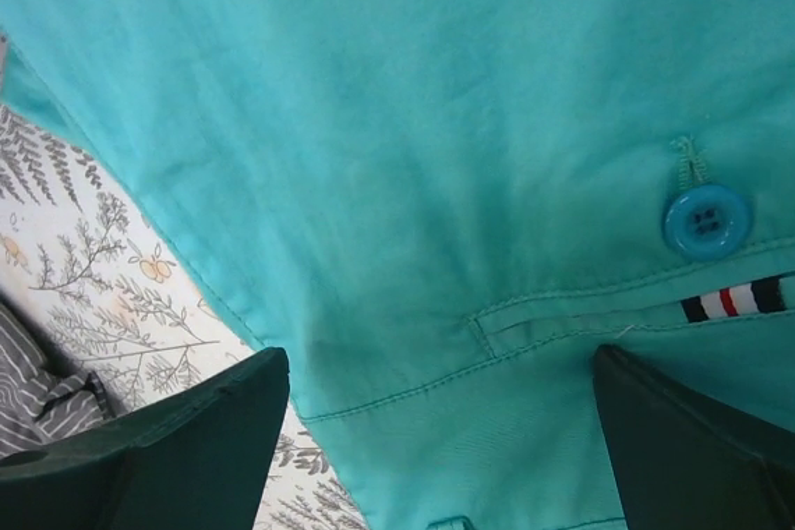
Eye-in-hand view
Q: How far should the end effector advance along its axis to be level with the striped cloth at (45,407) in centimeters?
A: 5.5 centimeters
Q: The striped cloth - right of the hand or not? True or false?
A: false
